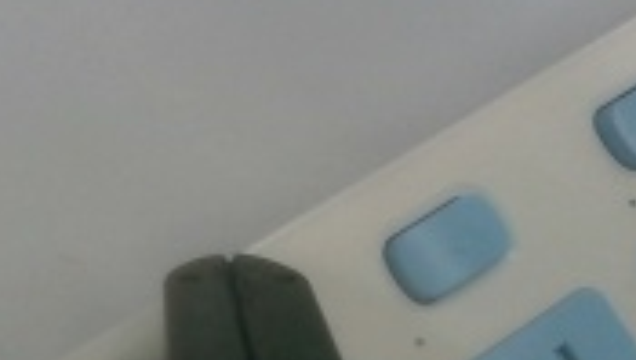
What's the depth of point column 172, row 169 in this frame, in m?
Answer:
about 0.148 metres
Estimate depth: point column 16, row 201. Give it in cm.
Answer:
about 13.8 centimetres
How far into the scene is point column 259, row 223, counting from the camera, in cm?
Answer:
about 15.0 centimetres
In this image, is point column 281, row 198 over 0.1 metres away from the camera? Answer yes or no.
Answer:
yes
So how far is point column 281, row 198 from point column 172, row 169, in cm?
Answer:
about 2.1 centimetres
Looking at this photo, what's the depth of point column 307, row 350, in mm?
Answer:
about 82 millimetres
